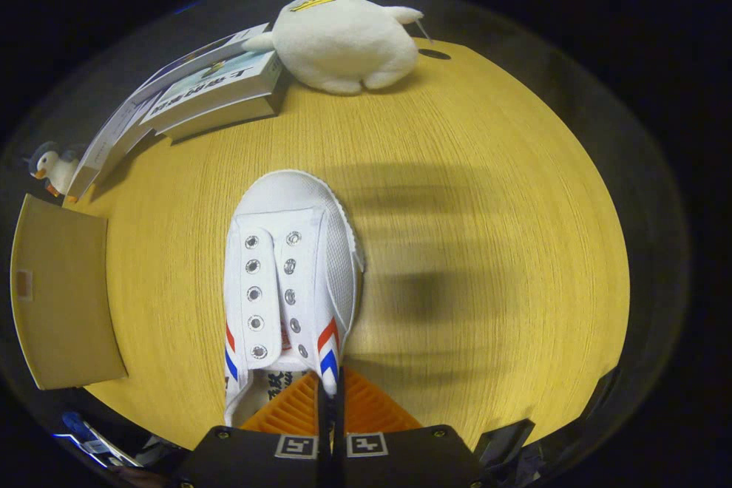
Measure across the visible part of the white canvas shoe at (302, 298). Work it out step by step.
Actual size ≈ 8.1 cm
Opposite edges: (224, 298), (357, 298)
Apparent size = 357 - 224 = 133 px
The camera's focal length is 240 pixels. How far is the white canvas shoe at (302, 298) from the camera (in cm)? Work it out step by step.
Depth = focal length * actual size / apparent size = 240 * 8.1 / 133 = 14.6 cm
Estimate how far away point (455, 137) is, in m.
0.17
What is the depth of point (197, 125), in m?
0.20
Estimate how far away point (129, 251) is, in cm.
22.9
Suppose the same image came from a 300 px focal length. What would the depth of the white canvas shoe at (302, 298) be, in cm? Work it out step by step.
Depth = focal length * actual size / apparent size = 300 * 8.1 / 133 = 18.3 cm
